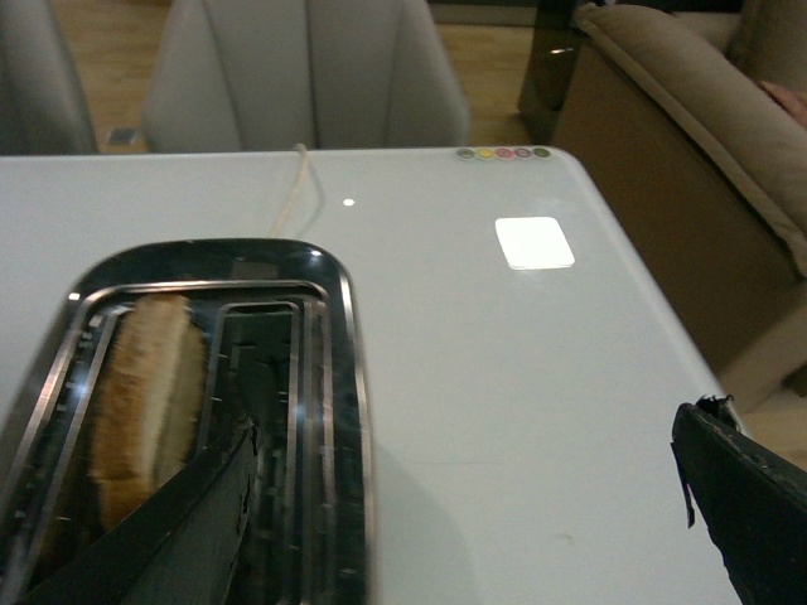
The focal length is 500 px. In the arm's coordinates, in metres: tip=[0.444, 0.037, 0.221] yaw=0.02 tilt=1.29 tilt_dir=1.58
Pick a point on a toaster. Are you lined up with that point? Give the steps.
Toaster: pixel (342, 380)
Where the gripper would land if lowered straight down: below the image
Offset right in the image ~ -0.032 m
Offset up in the image ~ 0.085 m
Image right, in the arm's axes = (cos(yaw), sin(yaw)) = (cos(0.02), sin(0.02)) = (1.000, 0.020)
Image up, in the arm's axes = (-sin(yaw), cos(yaw)) = (-0.020, 1.000)
Move = offset right * image right + offset up * image up = -0.032 * (1.000, 0.020) + 0.085 * (-0.020, 1.000) = (-0.034, 0.084) m
New position = tip + move = (0.444, 0.037) + (-0.034, 0.084) = (0.410, 0.121) m
Distance to move = sqrt((-0.034)**2 + 0.084**2) = 0.091 m
Lined up (within 0.02 m)? 0.091 >= 0.02, so no
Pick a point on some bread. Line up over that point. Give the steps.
Bread: pixel (146, 392)
Where the gripper would land if lowered straight down: below the image
Offset right in the image ~ -0.102 m
Offset up in the image ~ 0.053 m
Image right, in the arm's axes = (cos(yaw), sin(yaw)) = (cos(0.02), sin(0.02)) = (1.000, 0.020)
Image up, in the arm's axes = (-sin(yaw), cos(yaw)) = (-0.020, 1.000)
Move = offset right * image right + offset up * image up = -0.102 * (1.000, 0.020) + 0.053 * (-0.020, 1.000) = (-0.103, 0.051) m
New position = tip + move = (0.444, 0.037) + (-0.103, 0.051) = (0.341, 0.088) m
Distance to move = sqrt((-0.103)**2 + 0.051**2) = 0.115 m
Lined up to begin with (within 0.02 m)? 0.115 >= 0.02, so no
